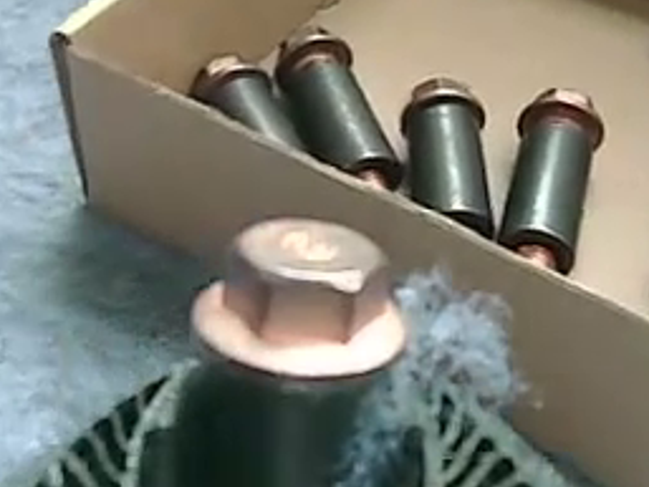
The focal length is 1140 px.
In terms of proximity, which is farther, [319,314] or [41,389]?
[41,389]

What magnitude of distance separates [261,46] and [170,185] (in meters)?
0.07

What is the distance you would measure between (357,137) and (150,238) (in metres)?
0.05

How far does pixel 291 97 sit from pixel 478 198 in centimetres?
5.7

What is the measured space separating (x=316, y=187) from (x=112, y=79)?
50 mm

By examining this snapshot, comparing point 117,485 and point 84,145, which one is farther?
point 84,145

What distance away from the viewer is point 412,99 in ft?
0.87

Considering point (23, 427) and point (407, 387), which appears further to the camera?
point (23, 427)

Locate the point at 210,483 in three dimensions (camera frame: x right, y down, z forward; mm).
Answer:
(-11, 23, 112)

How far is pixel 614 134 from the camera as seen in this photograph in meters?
0.28

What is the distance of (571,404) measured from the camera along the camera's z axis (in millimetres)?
210

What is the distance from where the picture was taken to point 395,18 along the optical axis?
1.024 ft

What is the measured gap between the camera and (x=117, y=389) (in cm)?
23.6

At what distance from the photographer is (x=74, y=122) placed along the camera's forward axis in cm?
25.0

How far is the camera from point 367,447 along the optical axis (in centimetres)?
10.8

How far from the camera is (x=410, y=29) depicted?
309 millimetres

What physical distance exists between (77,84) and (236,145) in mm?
42

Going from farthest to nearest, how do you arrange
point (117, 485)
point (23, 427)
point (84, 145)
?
point (84, 145) → point (23, 427) → point (117, 485)

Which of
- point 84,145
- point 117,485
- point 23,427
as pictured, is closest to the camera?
point 117,485

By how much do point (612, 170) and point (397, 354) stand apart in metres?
0.18

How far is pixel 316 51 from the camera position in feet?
0.91

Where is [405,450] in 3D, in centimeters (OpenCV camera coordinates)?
(0.8, 2.0, 11.1)

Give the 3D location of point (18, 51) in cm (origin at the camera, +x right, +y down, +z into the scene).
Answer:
(-8.2, -5.2, 30.6)
